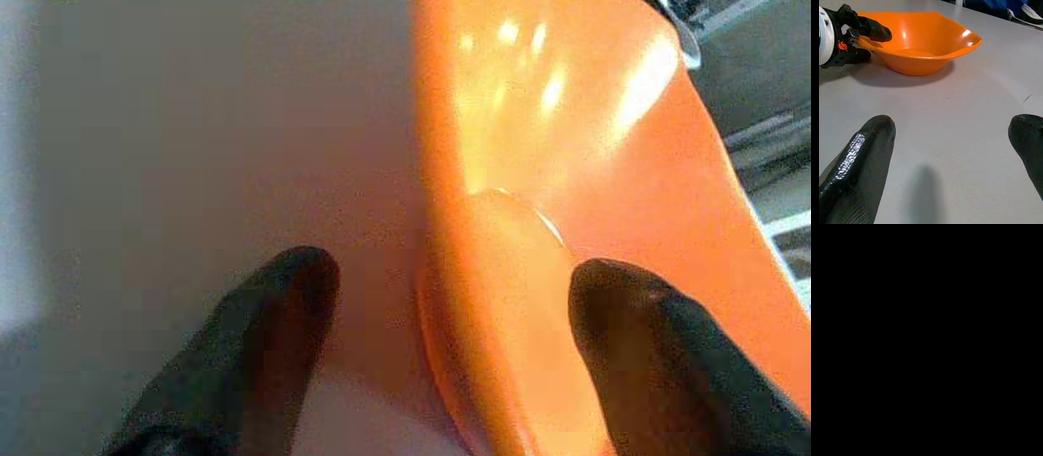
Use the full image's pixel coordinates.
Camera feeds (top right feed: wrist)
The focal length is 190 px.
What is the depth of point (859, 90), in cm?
23.8
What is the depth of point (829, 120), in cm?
19.4
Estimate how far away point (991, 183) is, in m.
0.16
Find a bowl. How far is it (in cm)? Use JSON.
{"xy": [925, 42], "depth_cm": 35.2}
